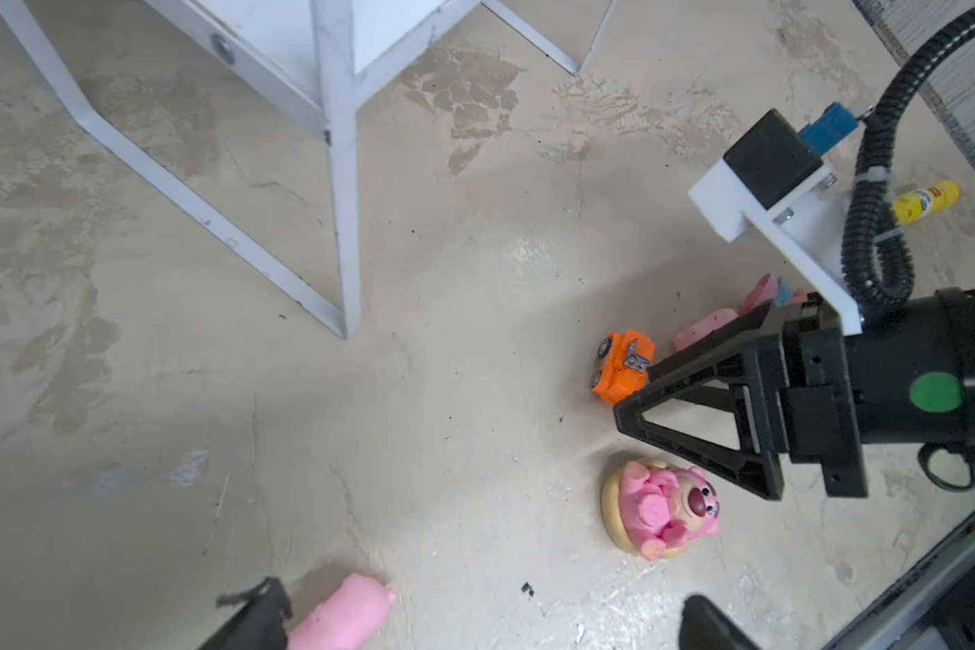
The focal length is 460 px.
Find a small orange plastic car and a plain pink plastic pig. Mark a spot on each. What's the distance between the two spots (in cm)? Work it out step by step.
Small orange plastic car: pixel (624, 365), depth ≈ 28.8 cm
Plain pink plastic pig: pixel (341, 622), depth ≈ 20.7 cm
Gap across the image ≈ 18.5 cm
Depth gap = 28.8 − 20.7 = 8.1 cm
Distance = √(gap across the image² + depth gap²) = √(18.5² + 8.1²) = 20.2 cm
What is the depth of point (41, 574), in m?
0.211
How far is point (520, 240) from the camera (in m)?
0.324
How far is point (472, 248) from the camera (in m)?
0.313
